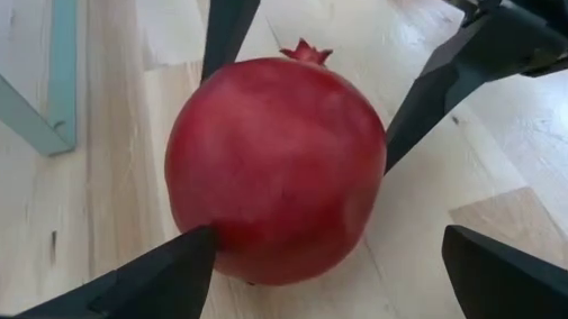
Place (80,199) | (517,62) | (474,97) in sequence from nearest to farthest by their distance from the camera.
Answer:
(517,62) < (80,199) < (474,97)

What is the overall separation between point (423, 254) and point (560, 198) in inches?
3.08

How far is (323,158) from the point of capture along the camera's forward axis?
0.332 feet

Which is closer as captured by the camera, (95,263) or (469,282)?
(469,282)

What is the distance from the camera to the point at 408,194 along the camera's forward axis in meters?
0.17

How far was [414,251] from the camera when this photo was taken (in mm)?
158

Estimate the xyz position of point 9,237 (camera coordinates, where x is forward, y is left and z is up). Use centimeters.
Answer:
(17.2, 12.7, -3.6)

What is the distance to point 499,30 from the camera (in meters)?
0.12

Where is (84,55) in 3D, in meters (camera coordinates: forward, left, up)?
(0.247, 0.129, 0.068)

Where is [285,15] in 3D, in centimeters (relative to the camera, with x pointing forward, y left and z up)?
(26.4, -0.1, 10.3)

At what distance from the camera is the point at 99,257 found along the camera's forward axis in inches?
6.46

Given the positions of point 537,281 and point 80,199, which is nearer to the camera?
point 537,281

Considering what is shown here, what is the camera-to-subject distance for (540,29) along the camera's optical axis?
0.378ft

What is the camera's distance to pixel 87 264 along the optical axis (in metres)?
0.16

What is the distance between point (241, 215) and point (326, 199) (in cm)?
2.4

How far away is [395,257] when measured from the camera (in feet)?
0.51

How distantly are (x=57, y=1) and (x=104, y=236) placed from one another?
0.21m

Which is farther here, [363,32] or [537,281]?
[363,32]

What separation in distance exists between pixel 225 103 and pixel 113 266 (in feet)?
0.33

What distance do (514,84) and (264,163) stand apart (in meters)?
0.19

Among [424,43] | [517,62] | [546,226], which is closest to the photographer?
[517,62]

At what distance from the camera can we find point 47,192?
186 mm

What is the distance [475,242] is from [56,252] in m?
0.17
